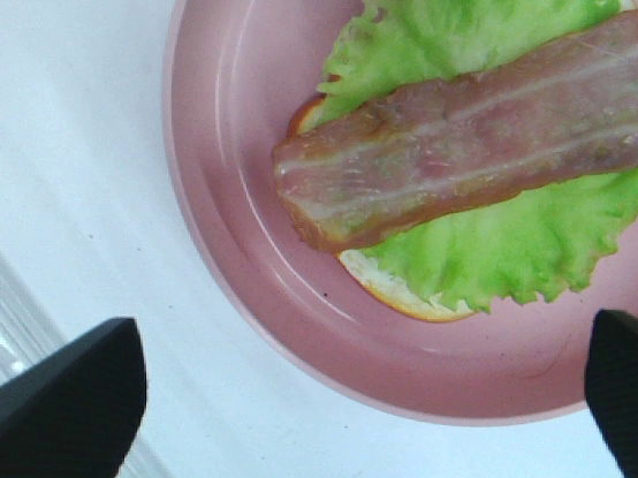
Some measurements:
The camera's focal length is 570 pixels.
vertical gripper-frame offset to the lettuce seen at [431, 23]?
[a] up 6.2 cm
[b] down 6.2 cm

[a] up 6.2 cm

Would a 4 cm advance of the TCP along its approach vector fall short of the lettuce seen at [431, 23]?
[a] No
[b] Yes

[b] Yes

How far must I translate sideways so my jaws align with the lettuce seen at [431, 23]?
[a] left 2.2 cm
[b] right 2.2 cm

[b] right 2.2 cm

